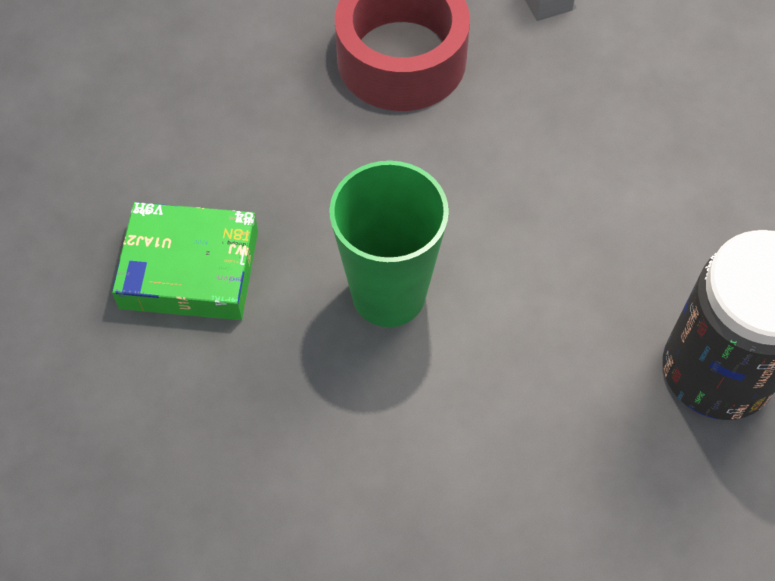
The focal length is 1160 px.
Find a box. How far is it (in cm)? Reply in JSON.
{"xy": [186, 261], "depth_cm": 80.7}
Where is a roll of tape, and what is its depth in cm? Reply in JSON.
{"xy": [402, 74], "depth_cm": 86.1}
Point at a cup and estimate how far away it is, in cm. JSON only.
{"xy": [387, 228], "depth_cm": 79.8}
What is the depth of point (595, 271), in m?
0.834
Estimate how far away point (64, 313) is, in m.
0.819
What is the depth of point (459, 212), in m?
0.858
